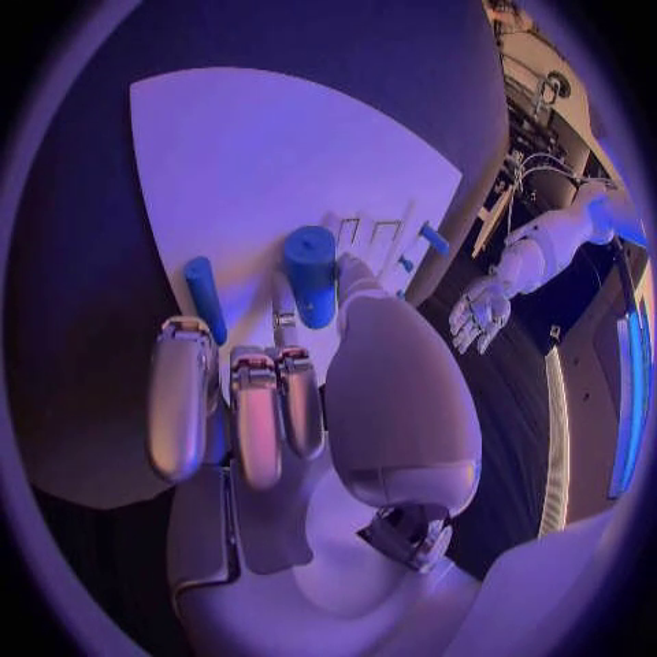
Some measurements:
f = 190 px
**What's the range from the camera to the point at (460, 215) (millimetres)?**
346 mm.

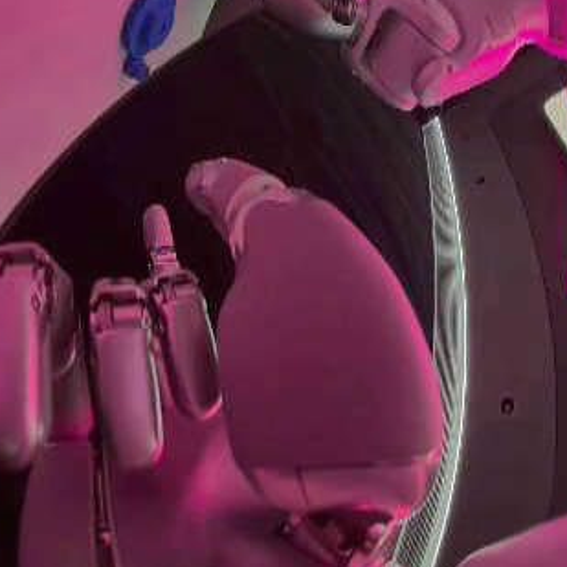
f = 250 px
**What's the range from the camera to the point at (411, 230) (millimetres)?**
1599 mm.

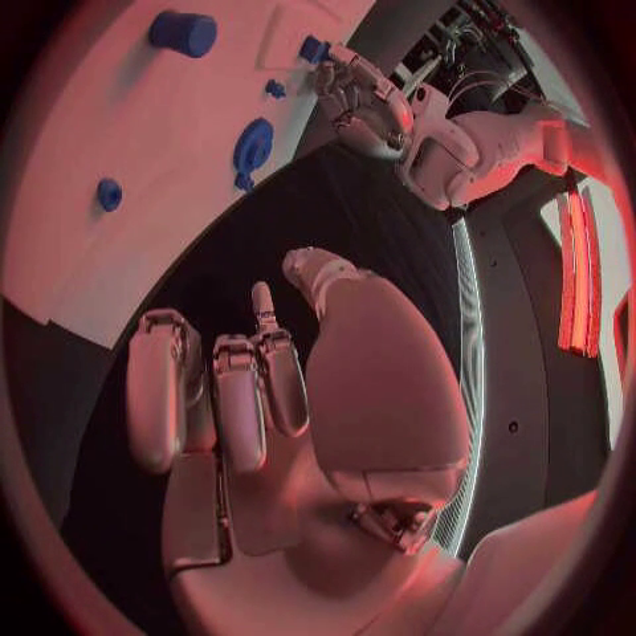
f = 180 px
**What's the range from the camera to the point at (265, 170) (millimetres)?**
251 mm.

